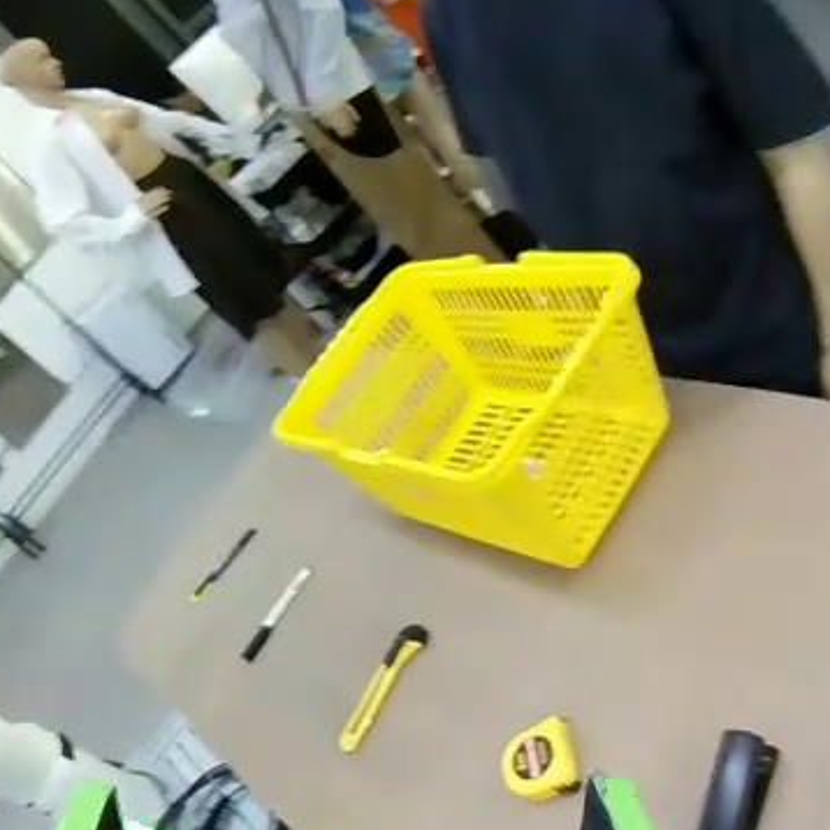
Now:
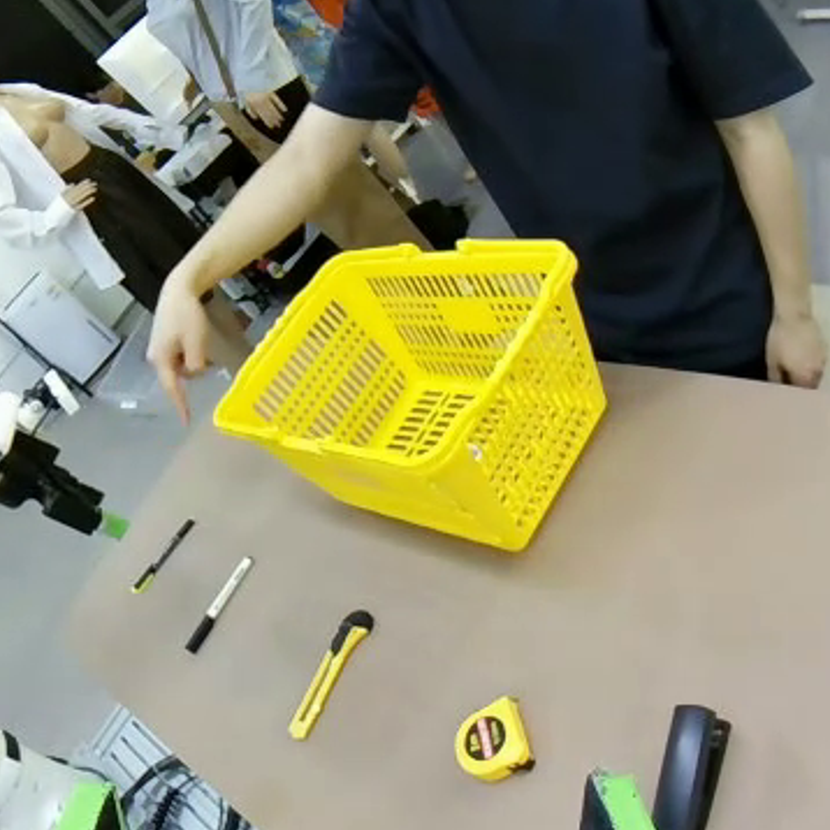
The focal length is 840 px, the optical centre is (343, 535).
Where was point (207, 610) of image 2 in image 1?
[264, 620]
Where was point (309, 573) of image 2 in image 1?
[366, 585]
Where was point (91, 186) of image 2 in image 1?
[165, 194]
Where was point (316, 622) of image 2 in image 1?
[371, 634]
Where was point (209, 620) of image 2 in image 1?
[266, 629]
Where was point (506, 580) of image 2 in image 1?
[562, 597]
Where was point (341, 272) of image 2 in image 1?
[406, 283]
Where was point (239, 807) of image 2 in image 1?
[287, 818]
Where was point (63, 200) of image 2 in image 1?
[137, 208]
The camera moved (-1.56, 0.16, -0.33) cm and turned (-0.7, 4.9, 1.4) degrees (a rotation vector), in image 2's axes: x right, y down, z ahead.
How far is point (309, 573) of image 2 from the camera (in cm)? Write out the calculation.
Same point in image 1: (366, 585)
Lens distortion: small
Without the rotation = (366, 585) rotated by (0.7, -4.9, -1.4) degrees = (295, 575)
Parallax in x = 295 - 309 = -14 px
Pixels from centre = 295 - 343 = -48 px
Depth = (focal length * move right - pixels from centre * move ahead) / parallax = (840 * (-1.56) - (-48) * (-0.33)) / (-14) = (-1310.4 - 15.84) / (-14) = -1326.24 / (-14) = 94.7 cm
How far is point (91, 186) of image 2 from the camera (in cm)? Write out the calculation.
Same point in image 1: (165, 194)
Lens distortion: too large to triangulate
Depth: about 224.1 cm
